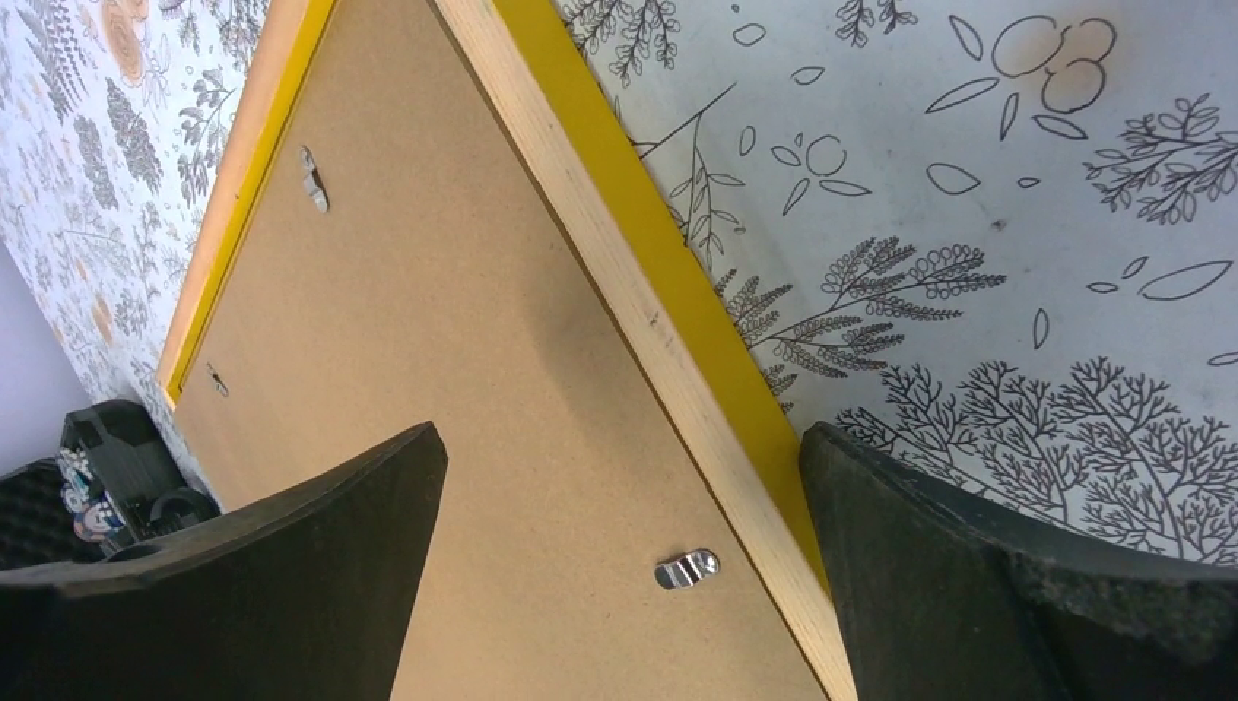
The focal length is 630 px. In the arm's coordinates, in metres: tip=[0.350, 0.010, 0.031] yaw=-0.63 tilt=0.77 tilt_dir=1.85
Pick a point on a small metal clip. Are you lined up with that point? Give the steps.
Small metal clip: at (688, 570)
Spot straight below the gripper: (662, 407)
Error right in the image ≈ 0.012 m
Error up in the image ≈ -0.046 m
Image right, in the arm's axes = (cos(yaw), sin(yaw)) = (cos(-0.63), sin(-0.63)) = (0.808, -0.589)
Image up, in the arm's axes = (-sin(yaw), cos(yaw)) = (0.589, 0.808)
Move = error right × image right + error up × image up = 0.012 × (0.808, -0.589) + (-0.046) × (0.589, 0.808) = (-0.017, -0.044) m
Goal = tip + move = (0.350, 0.010) + (-0.017, -0.044) = (0.333, -0.034) m
Length of the move = √((-0.017)² + (-0.044)²) = 0.047 m
Lined up (within 0.02 m)? 0.047 ≥ 0.02, so no
